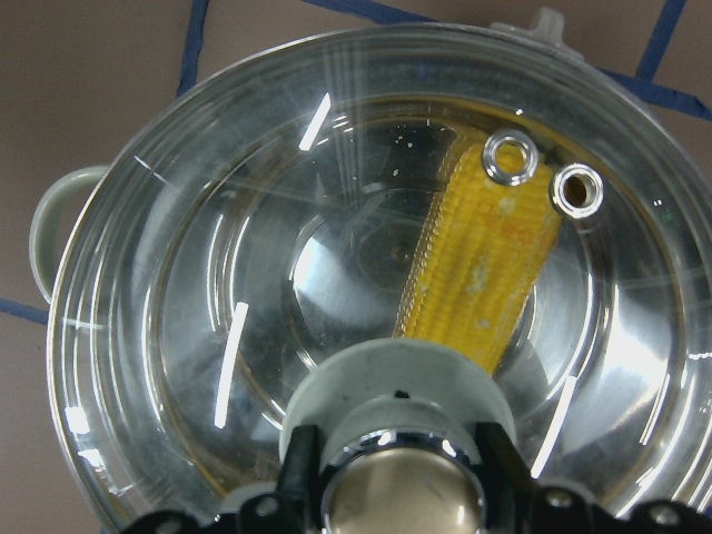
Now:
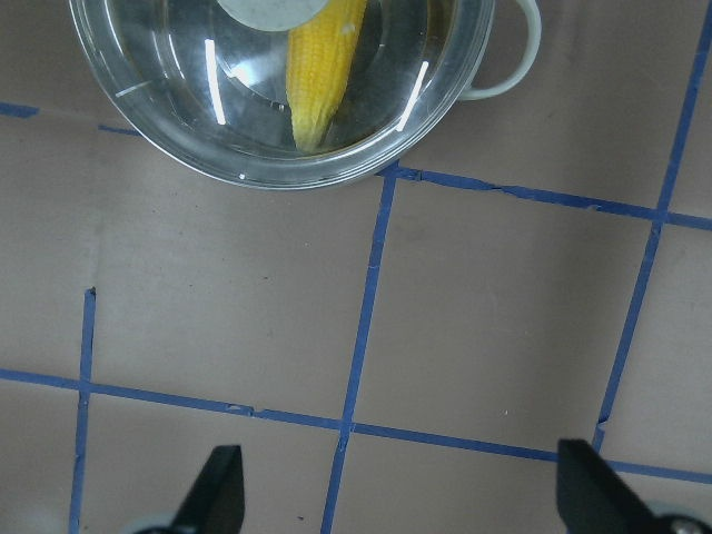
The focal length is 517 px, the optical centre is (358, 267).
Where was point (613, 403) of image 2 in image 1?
out of view
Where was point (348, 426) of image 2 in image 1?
out of view
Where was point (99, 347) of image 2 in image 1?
out of view
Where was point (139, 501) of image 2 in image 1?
out of view
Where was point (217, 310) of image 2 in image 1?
out of view
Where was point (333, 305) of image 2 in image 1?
out of view
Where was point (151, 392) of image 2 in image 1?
out of view
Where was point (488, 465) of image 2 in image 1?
out of view
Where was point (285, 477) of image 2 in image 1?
out of view
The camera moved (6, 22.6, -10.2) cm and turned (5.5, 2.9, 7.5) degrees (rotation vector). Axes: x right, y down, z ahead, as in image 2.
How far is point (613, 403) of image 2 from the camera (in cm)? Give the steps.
Same point in image 1: out of view, so can't triangulate
Depth by eye: about 48.0 cm
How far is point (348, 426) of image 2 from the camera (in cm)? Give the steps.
Same point in image 1: out of view, so can't triangulate
Depth by eye: about 48.5 cm
